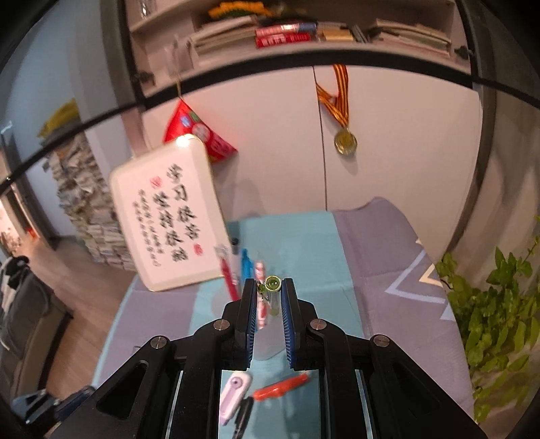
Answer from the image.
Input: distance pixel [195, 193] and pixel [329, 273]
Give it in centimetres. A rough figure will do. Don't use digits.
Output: twenty-five centimetres
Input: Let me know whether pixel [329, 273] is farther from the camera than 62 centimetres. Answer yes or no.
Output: no
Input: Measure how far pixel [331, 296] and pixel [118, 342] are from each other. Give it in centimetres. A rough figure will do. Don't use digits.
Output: thirty-eight centimetres
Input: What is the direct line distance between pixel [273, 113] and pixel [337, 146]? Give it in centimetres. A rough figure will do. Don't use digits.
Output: eighteen centimetres
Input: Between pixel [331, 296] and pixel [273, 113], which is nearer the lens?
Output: pixel [331, 296]
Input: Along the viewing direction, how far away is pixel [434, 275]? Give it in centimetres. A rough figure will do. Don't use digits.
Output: twenty-six centimetres
